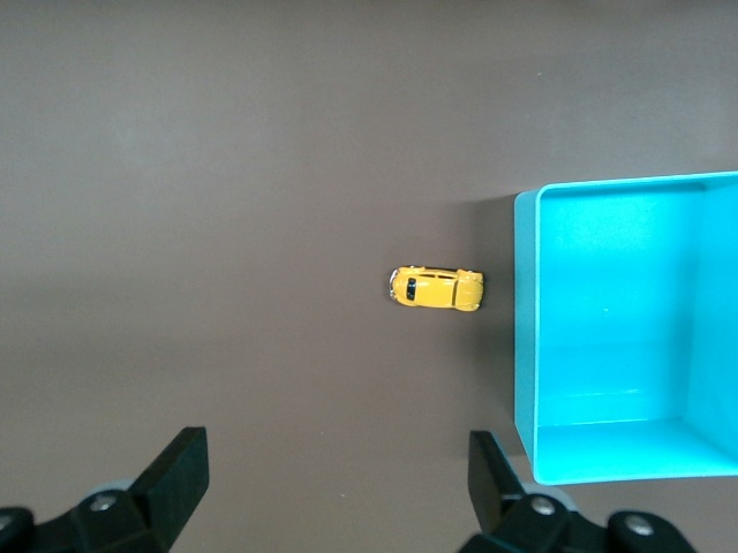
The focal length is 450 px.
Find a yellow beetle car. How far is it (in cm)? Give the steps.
Pixel: (416, 287)
Opposite edges: (389, 286), (482, 290)
Size in pixels = sqrt((482 - 389)^2 + (290 - 286)^2) = 93 px
True size ≈ 10.6 cm
Distance from the camera = focal length * true size / size in pixels = 450 * 10.6 / 93 = 51.3 cm
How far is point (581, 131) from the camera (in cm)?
50.0
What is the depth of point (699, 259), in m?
0.523
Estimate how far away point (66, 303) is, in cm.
54.4
